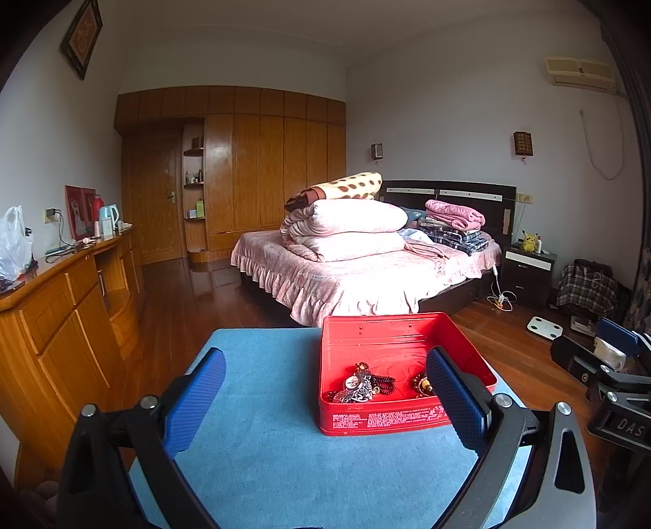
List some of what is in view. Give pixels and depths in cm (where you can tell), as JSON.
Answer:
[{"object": "bed", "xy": [366, 272], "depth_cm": 113.2}, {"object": "wooden sideboard", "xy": [61, 309]}, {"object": "blue cloth-covered table", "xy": [260, 447], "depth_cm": 25.4}, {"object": "red tin box", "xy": [366, 423], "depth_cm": 26.7}]

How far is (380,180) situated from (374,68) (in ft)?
9.87

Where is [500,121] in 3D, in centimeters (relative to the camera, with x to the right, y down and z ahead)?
(176.5, -157.2, 168.1)

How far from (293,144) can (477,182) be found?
2.54 m

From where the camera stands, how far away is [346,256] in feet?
4.16

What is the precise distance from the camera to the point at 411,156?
9.036 feet

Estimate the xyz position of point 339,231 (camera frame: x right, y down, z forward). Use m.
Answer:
(0.071, -0.229, 1.238)

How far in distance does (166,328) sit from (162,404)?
182.2 cm

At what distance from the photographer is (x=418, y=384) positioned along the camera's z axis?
0.36m

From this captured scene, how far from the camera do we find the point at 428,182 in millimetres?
2616

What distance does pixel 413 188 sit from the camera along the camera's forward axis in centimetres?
281.0

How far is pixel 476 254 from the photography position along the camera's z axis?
162.5 centimetres

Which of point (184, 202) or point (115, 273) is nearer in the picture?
point (115, 273)

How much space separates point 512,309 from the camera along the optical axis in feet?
5.33

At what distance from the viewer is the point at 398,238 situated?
4.863 feet

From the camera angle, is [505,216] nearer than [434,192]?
Yes

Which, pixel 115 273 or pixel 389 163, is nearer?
pixel 115 273

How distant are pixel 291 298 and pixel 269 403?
97.3 cm
